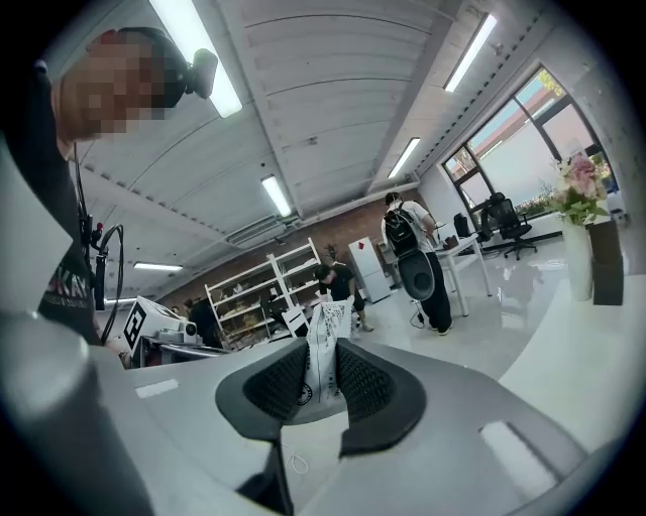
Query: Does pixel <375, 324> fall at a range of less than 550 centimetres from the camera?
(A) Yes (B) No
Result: A
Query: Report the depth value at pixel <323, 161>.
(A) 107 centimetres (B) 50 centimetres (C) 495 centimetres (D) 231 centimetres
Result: D
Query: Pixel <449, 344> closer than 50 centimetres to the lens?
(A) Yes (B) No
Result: B
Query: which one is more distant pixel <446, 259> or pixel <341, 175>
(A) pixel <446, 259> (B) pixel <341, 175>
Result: B
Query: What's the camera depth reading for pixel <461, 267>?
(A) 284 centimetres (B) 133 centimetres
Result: B
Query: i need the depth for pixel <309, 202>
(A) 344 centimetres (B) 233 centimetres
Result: A
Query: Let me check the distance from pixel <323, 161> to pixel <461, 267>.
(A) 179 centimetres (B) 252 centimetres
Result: B
